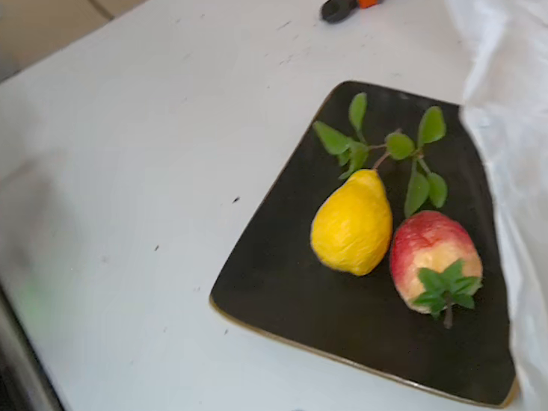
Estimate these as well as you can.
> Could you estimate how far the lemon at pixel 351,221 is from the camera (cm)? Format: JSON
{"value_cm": 31.1}
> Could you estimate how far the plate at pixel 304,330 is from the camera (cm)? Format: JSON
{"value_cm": 33.2}
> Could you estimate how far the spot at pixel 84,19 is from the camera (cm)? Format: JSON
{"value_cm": 66.4}
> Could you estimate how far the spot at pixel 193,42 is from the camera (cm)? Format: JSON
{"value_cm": 54.7}
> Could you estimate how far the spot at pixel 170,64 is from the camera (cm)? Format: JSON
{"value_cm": 53.7}
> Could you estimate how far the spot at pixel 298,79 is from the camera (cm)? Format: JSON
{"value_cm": 47.7}
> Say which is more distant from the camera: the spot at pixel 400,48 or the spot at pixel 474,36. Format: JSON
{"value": "spot at pixel 400,48"}
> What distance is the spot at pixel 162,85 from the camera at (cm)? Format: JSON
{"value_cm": 52.4}
